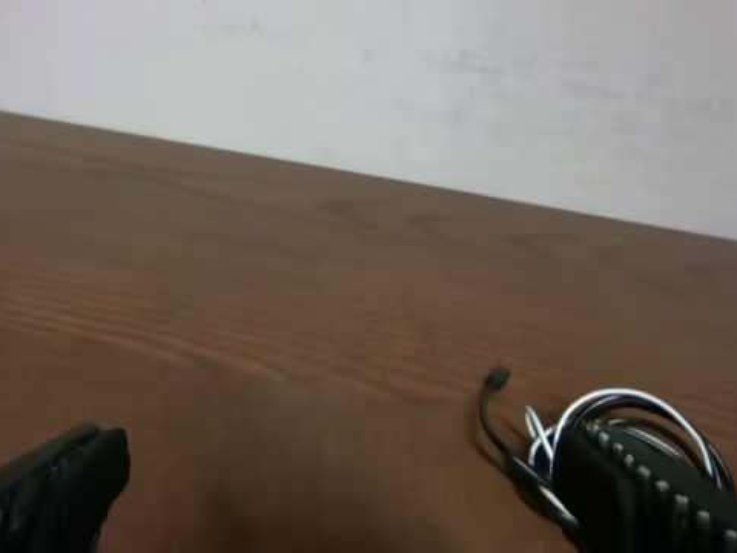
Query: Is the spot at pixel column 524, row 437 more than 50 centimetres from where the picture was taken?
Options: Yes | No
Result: No
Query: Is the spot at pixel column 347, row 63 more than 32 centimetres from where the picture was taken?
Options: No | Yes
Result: Yes
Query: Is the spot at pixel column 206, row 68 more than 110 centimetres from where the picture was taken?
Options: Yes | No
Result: No
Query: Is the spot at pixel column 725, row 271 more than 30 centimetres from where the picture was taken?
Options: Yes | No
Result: Yes
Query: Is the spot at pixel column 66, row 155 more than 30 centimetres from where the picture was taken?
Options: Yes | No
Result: Yes
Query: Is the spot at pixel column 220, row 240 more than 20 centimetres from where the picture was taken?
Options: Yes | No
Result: Yes
